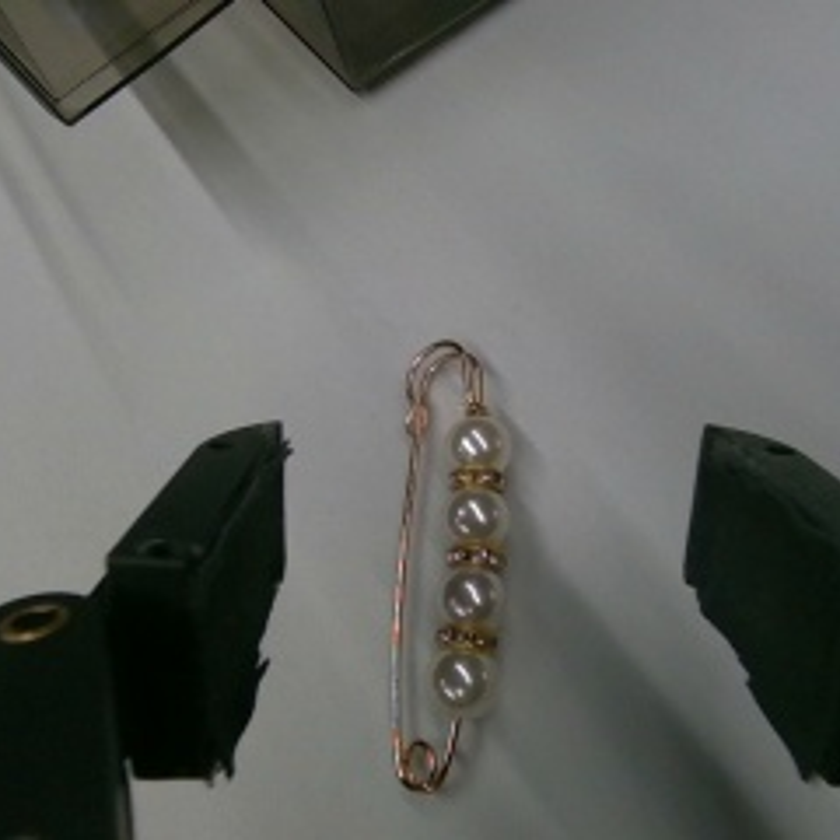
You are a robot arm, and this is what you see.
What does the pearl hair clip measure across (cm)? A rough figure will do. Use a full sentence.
The pearl hair clip is approximately 2 cm in width.
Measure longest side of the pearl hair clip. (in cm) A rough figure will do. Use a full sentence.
Judging from the image, the pearl hair clip is about 8 cm long.
